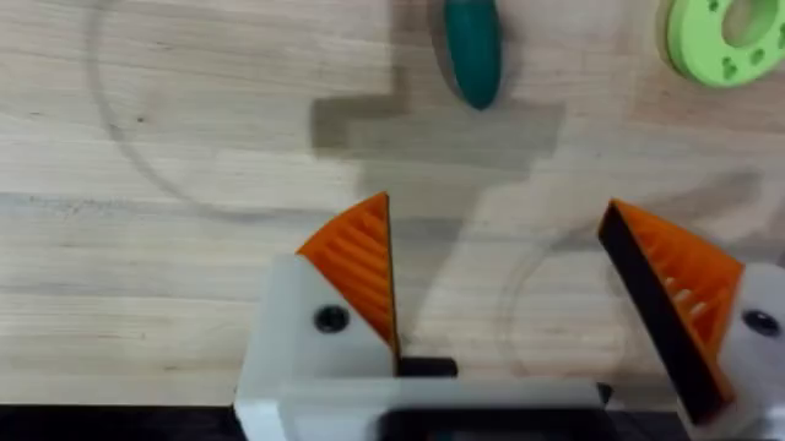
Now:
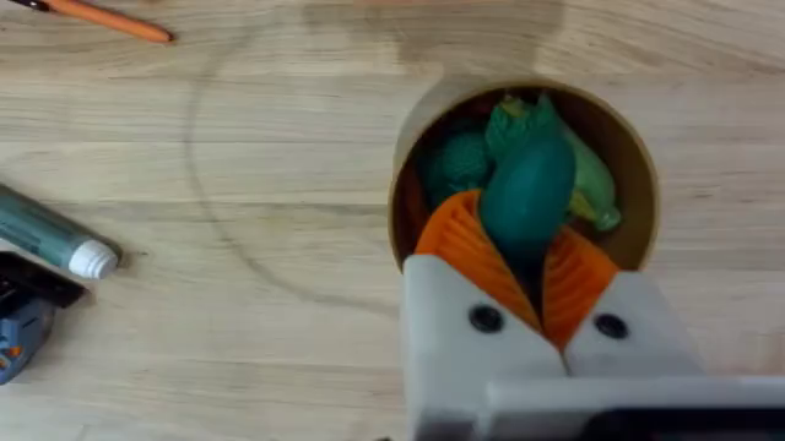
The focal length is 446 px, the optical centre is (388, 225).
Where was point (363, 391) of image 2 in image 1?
[177, 23]
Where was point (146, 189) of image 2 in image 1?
out of view
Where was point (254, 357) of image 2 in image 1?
out of view
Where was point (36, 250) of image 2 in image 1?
out of view
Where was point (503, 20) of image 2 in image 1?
out of view
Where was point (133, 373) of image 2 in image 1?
out of view
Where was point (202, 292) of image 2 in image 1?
out of view
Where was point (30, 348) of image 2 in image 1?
out of view
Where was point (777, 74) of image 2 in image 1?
out of view
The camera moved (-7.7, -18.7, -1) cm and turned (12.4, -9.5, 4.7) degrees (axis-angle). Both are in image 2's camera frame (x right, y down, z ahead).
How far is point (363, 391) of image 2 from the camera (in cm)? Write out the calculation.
In image 1: (177, 23)
Lens distortion: small
With the camera's turn undone = (177, 23) rotated by (-12.4, 9.5, -4.7) degrees = (262, 151)
Disparity in y = 151 − 391 = -240 px
Pixels from centre = 151 − 225 = -74 px
Depth = (focal length × move down − pixels from centre × move ahead) / disparity = (446 × (-18.7) − (-74) × (-1)) / (-240) = (-8340.2 − 74) / (-240) = -8414.2 / (-240) = 35.1 cm
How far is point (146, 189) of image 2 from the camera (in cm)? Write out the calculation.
In image 1: out of view, so can't triangulate
Depth ≈ 35.0 cm
